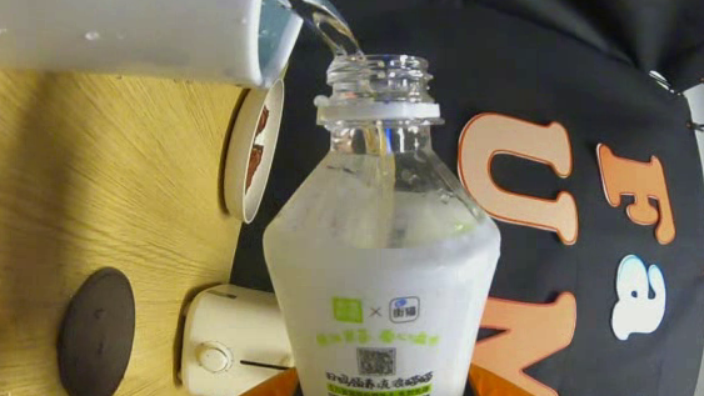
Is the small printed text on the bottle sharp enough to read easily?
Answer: No, it's blurry
From the camera, how far is point (x=587, y=239)?
Answer: Estimated at 753 millimetres.
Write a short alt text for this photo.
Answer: Clear liquid is being poured from a white container into an open plastic bottle.
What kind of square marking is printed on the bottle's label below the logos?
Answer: It is a black-and-white QR code.
dist the round knob seen at (x=214, y=357) to point (x=407, y=309)?
Answer: About 306 millimetres.
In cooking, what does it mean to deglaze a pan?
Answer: Adding liquid to loosen browned bits
Which is nearer to the camera, would you say: the round knob seen at (x=214, y=357) or point (x=517, y=314)?
Answer: Closer: the round knob seen at (x=214, y=357)
From point (x=542, y=163), how far is point (x=537, y=250)?
Answer: I get 219 millimetres.
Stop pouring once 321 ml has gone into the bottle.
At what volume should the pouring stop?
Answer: 321 ml
